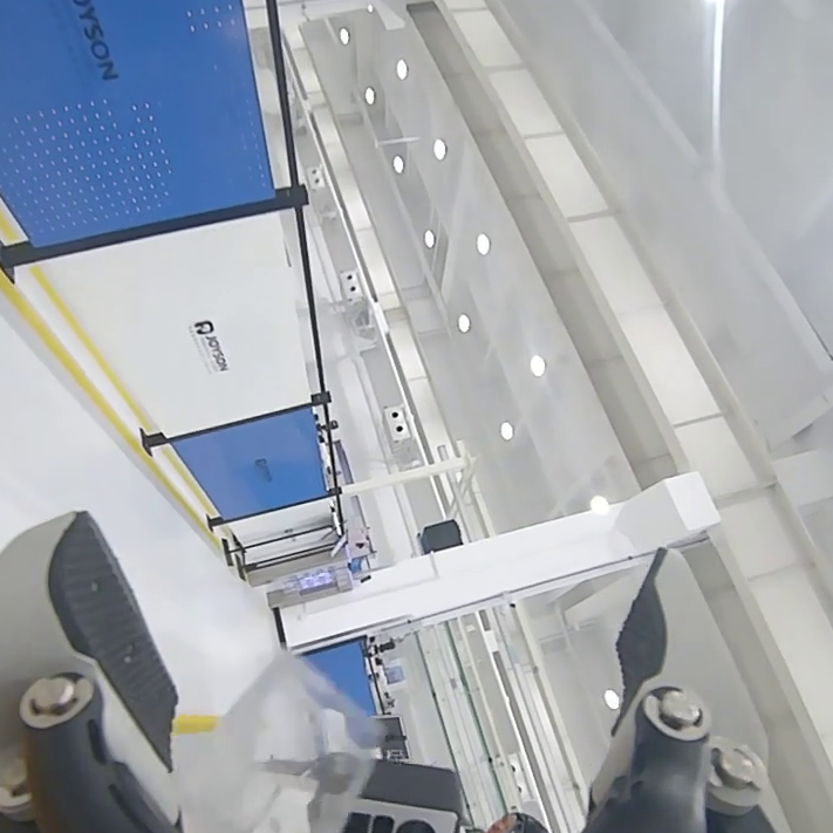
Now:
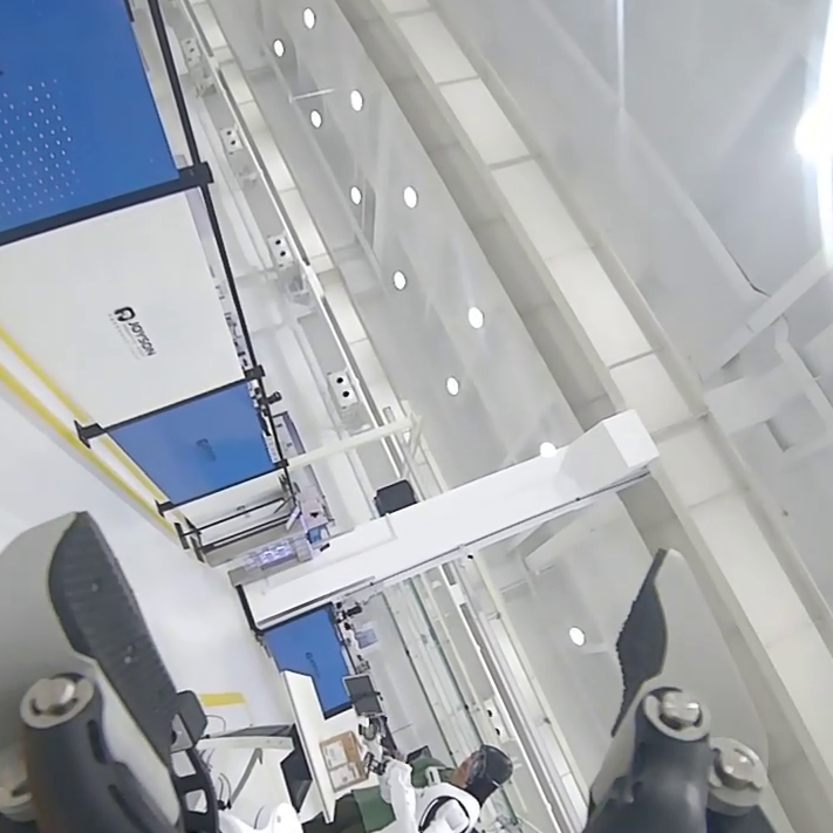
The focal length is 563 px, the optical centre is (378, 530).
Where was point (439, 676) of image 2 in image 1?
[465, 726]
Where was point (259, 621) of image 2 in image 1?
[291, 646]
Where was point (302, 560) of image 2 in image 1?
[342, 590]
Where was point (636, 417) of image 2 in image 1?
[699, 480]
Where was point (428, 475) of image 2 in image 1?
[475, 517]
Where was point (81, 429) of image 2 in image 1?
[145, 437]
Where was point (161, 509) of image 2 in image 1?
[211, 523]
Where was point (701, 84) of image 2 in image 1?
[792, 153]
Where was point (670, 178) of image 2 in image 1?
[753, 243]
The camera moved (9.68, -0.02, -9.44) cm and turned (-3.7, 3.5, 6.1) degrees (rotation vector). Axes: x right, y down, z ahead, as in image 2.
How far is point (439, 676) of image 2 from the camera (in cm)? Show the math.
Same point in image 1: (465, 726)
Lens distortion: small
Corrected for the turn = (465, 726) rotated by (3.7, -3.5, -6.1) degrees = (447, 676)
Parallax in x = 447 - 439 = 8 px, too small to triangulate
Depth: about 776.6 cm
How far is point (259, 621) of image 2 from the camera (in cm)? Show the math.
Same point in image 1: (291, 646)
Lens distortion: small
Corrected for the turn = (291, 646) rotated by (3.7, -3.5, -6.1) degrees = (268, 620)
Parallax in x = 268 - 259 = 9 px, too small to triangulate
Depth: about 583.6 cm
